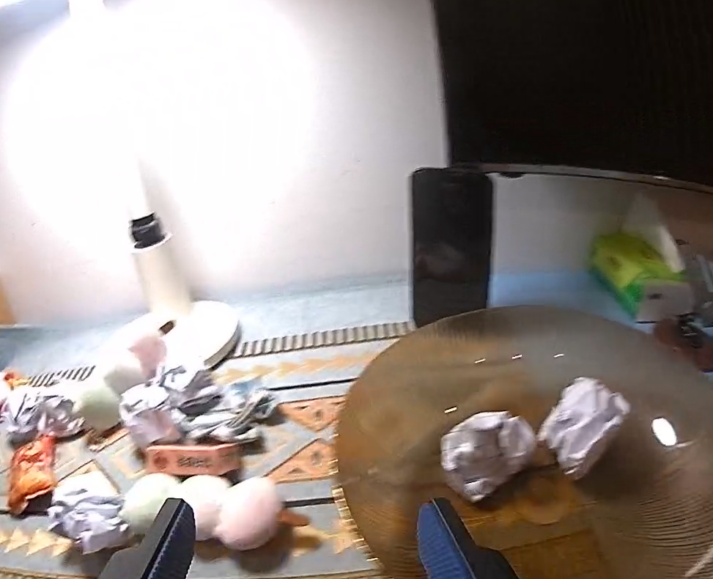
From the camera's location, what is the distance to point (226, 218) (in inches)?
19.52

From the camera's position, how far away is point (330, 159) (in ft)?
1.575

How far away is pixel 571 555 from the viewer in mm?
212

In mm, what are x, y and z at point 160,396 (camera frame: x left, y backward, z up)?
(148, -312, -77)

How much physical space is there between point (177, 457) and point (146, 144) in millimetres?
351

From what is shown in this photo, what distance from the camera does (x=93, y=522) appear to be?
0.687 feet

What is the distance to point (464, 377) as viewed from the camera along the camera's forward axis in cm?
32.1

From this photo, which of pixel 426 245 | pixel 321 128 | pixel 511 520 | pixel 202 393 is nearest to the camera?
pixel 511 520

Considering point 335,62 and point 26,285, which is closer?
point 335,62

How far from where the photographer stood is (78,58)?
1.285ft

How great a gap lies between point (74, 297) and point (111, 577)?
549 millimetres

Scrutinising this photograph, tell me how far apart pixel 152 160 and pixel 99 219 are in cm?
10.1

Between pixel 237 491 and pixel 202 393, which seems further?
pixel 202 393

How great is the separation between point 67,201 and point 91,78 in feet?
0.510

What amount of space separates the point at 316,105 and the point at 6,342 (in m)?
0.482

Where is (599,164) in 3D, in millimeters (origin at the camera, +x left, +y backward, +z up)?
(-235, -385, 132)

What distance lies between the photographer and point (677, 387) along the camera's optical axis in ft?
0.820

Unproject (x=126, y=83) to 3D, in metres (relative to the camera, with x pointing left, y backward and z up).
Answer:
(0.237, -0.415, 0.241)

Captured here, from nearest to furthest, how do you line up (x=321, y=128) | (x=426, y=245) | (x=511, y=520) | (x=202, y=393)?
(x=511, y=520) → (x=202, y=393) → (x=426, y=245) → (x=321, y=128)

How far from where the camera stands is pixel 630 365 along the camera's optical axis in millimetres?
282

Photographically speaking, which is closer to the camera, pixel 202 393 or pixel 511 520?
pixel 511 520

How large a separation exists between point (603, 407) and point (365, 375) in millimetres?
157

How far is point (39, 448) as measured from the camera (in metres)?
0.300
